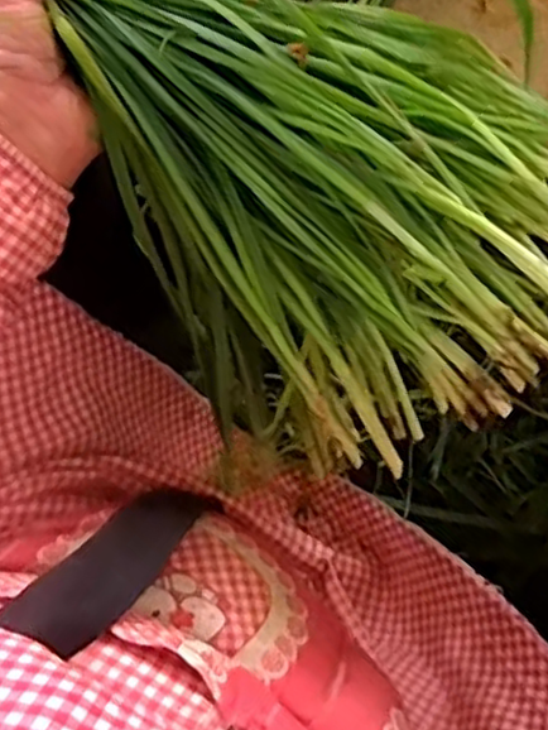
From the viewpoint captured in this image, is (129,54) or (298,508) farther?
(298,508)

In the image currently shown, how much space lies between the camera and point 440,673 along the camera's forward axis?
0.453m

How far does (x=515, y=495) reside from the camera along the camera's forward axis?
2.158ft

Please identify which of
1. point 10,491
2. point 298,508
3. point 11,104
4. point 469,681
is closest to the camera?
point 11,104

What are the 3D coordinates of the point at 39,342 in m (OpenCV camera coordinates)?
(-0.112, -0.011, 0.386)

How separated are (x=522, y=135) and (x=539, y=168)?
1.5cm

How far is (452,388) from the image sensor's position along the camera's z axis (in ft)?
1.208

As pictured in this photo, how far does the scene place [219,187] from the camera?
0.335 m

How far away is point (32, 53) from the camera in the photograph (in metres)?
0.320

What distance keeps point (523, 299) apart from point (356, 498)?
231 mm

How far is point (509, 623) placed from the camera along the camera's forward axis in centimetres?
43.8

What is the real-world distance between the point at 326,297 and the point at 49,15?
0.569 feet

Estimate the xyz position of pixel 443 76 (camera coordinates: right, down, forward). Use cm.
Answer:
(6.8, -11.5, 31.6)

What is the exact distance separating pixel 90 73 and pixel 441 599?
0.334 metres

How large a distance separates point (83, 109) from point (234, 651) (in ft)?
0.758

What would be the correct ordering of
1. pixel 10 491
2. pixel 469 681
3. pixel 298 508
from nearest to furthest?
1. pixel 10 491
2. pixel 469 681
3. pixel 298 508

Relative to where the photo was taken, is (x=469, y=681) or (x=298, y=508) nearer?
(x=469, y=681)

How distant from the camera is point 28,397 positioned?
1.270ft

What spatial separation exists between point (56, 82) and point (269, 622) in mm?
244

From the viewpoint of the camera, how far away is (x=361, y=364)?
0.400m

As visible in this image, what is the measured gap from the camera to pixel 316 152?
0.316 m

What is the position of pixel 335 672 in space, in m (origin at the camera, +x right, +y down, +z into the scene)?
(0.025, 0.126, 0.370)

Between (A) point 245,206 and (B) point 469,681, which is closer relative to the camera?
(A) point 245,206
